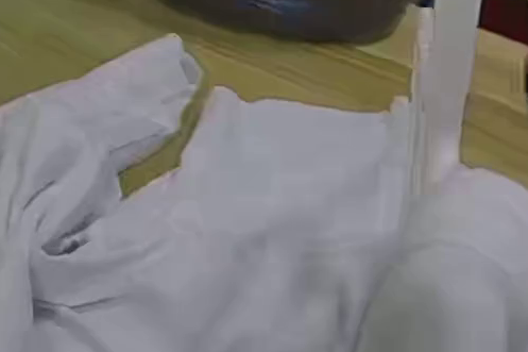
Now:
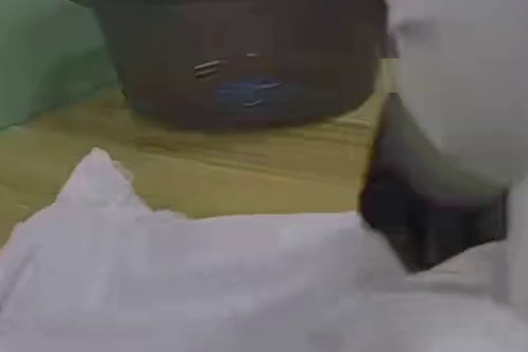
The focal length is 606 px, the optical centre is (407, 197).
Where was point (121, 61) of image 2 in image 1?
out of view
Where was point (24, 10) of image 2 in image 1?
out of view
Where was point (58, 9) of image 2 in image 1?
out of view
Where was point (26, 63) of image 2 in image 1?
out of view
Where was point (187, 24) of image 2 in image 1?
out of view
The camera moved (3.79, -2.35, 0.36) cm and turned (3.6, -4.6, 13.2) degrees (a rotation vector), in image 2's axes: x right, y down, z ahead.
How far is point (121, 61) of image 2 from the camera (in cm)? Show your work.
Same point in image 1: out of view, so can't triangulate
Estimated depth ~ 55.8 cm
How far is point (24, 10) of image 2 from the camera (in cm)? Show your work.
Same point in image 1: out of view, so can't triangulate
Estimated depth ~ 60.2 cm
